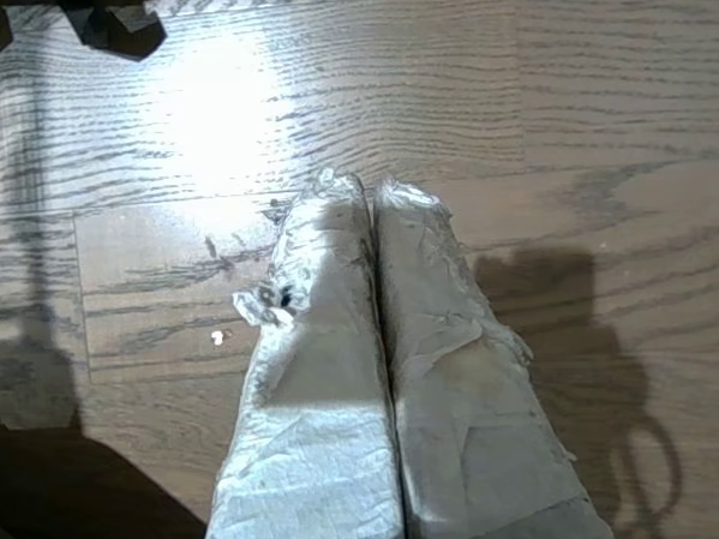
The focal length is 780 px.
how far is it pixel (473, 229) to pixel (16, 89)
(in mm)
346 mm

How far off is pixel (483, 66) from whoever took this picture (mm)?
546 mm

Calculate the distance from pixel (483, 66) to pixel (535, 71). (in mm)
37 mm

Tell me the distance from the viewpoint to pixel (473, 229). (in mm)
553 mm

Tell me the distance between the camera and pixel (535, 71). (in mm)
545 mm

In the actual world, pixel (216, 95) is how far from pixel (141, 181) (mm)?
83 mm

Distance from camera to pixel (216, 95): does it exceed 1100 mm? (Y/N)
N

Checking: how far is pixel (537, 136) from my camera right now (mm)?
548 mm

